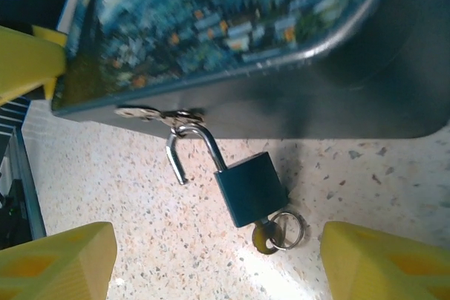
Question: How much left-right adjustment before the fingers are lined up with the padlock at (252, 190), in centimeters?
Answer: Right: 1.4 centimeters.

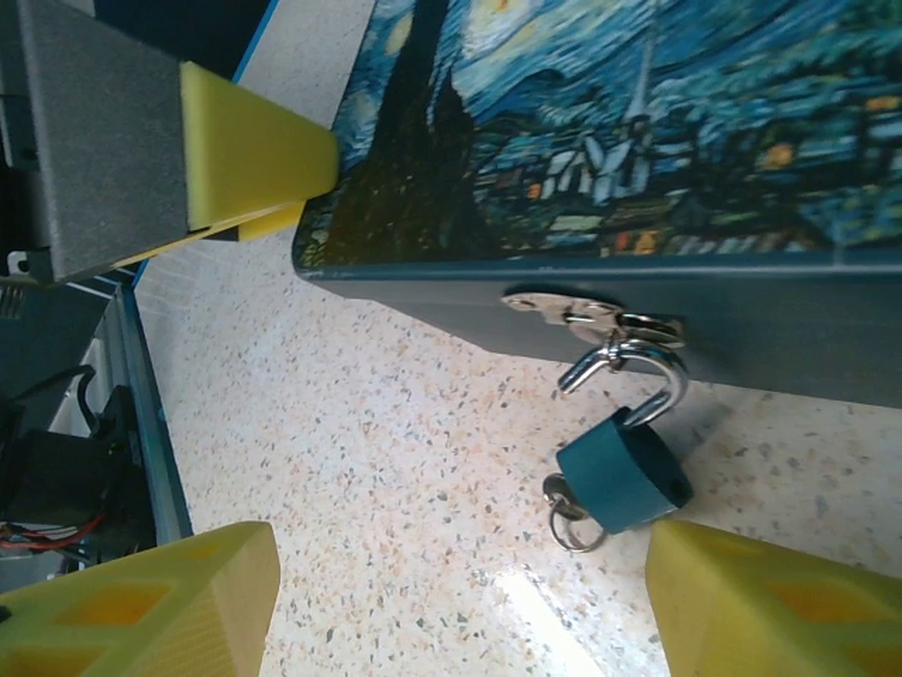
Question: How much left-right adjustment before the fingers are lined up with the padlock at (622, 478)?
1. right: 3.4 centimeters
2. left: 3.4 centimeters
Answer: 1

